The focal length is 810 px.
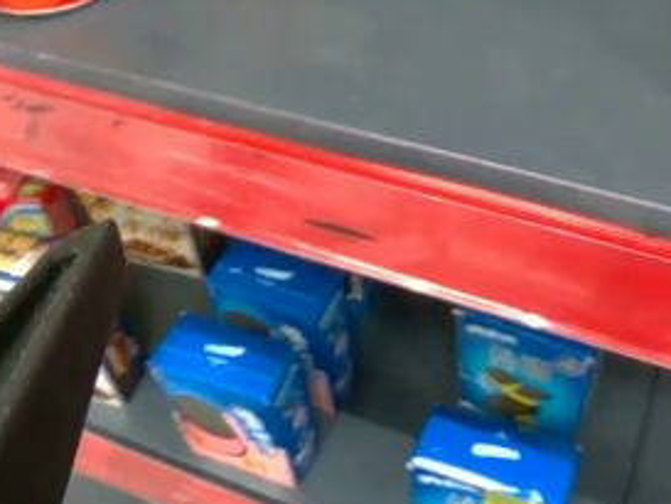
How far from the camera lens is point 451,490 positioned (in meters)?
0.502

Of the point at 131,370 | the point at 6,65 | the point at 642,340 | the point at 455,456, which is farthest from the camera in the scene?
the point at 131,370

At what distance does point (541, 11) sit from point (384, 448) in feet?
1.376

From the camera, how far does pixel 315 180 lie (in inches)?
10.76

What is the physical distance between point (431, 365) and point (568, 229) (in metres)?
0.458

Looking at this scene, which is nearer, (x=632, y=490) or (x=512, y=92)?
(x=512, y=92)

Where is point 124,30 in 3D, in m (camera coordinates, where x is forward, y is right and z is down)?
(0.331, -0.084, -0.089)

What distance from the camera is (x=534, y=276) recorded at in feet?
0.824

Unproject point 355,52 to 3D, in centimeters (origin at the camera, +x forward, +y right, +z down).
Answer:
(30.4, 0.8, -7.5)

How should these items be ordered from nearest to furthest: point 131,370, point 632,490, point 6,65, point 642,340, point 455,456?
point 642,340 → point 6,65 → point 455,456 → point 632,490 → point 131,370

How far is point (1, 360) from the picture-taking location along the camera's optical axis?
0.095 meters

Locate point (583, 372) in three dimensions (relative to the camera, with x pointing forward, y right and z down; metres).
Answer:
(0.537, 0.169, 0.082)

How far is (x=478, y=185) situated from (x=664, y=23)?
4.20 inches

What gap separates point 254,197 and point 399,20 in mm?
92

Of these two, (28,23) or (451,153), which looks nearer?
(451,153)

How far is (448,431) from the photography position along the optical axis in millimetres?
508

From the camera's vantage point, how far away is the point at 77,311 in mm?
105

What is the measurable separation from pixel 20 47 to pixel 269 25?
0.326 ft

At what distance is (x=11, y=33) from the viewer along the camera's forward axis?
33.6 cm

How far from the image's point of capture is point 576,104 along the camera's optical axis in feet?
0.889

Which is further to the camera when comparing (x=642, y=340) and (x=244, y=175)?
(x=244, y=175)

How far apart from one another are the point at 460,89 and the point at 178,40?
0.115 m

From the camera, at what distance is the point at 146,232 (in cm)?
76.0
